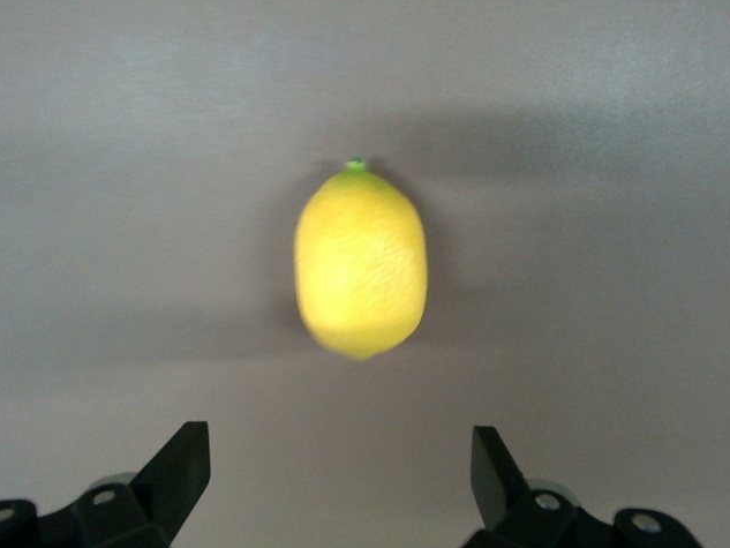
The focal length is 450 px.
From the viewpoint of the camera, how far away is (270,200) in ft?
0.748

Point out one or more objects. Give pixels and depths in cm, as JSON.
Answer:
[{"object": "lemon", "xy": [362, 262], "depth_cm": 17.9}]

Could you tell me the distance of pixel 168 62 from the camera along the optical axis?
0.207 m

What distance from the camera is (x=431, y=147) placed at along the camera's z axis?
22.1 centimetres

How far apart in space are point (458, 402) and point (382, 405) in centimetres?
4.6

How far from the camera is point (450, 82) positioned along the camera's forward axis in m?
0.212

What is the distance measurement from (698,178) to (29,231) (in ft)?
1.141

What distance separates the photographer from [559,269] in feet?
0.796

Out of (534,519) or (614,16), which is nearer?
(534,519)

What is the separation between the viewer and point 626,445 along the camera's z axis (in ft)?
0.922

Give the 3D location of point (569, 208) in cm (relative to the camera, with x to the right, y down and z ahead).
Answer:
(10.7, -3.4, 23.2)

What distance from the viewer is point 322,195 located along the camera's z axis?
0.190m

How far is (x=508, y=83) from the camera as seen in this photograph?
21.3 centimetres

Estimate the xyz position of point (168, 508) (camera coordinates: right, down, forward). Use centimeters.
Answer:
(-5.4, 6.5, 12.3)

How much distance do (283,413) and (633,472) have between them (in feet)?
0.758

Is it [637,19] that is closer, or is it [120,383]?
[637,19]

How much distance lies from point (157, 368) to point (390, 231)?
0.547 ft
